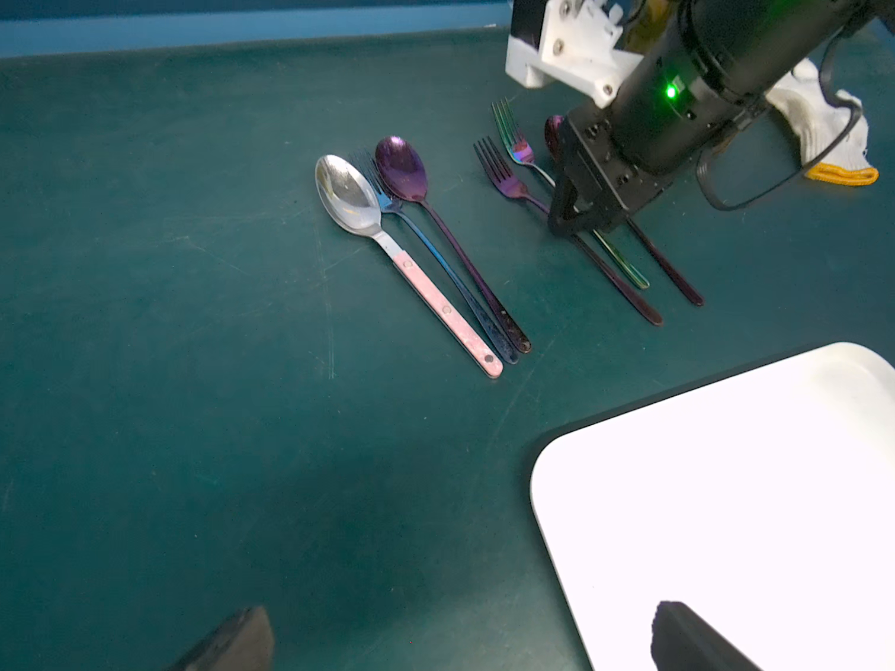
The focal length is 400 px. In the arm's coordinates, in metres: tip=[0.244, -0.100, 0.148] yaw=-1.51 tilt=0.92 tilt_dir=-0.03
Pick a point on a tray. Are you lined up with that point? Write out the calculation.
Tray: pixel (763, 491)
Spot straight below the gripper: (434, 590)
Offset right in the image: about 0.217 m
Offset up in the image: about 0.053 m
Image right, in the arm's axes = (cos(yaw), sin(yaw)) = (cos(-1.51), sin(-1.51)) = (0.061, -0.998)
Image up, in the arm's axes = (-sin(yaw), cos(yaw)) = (0.998, 0.061)
Move = offset right * image right + offset up * image up = 0.217 * (0.061, -0.998) + 0.053 * (0.998, 0.061) = (0.066, -0.213) m
Target = tip + move = (0.244, -0.100) + (0.066, -0.213) = (0.310, -0.313) m
Length of the move = sqrt(0.066^2 + (-0.213)^2) = 0.223 m
Lined up (within 0.02 m)? 0.223 >= 0.02, so no
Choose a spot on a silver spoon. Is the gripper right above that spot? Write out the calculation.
Silver spoon: pixel (345, 193)
Spot straight below the gripper: (434, 590)
Offset right in the image: about -0.076 m
Offset up in the image: about 0.256 m
Image right, in the arm's axes = (cos(yaw), sin(yaw)) = (cos(-1.51), sin(-1.51)) = (0.061, -0.998)
Image up, in the arm's axes = (-sin(yaw), cos(yaw)) = (0.998, 0.061)
Move = offset right * image right + offset up * image up = -0.076 * (0.061, -0.998) + 0.256 * (0.998, 0.061) = (0.251, 0.091) m
Target = tip + move = (0.244, -0.100) + (0.251, 0.091) = (0.495, -0.009) m
Length of the move = sqrt(0.251^2 + 0.091^2) = 0.267 m
Lined up (within 0.02 m)? 0.267 >= 0.02, so no
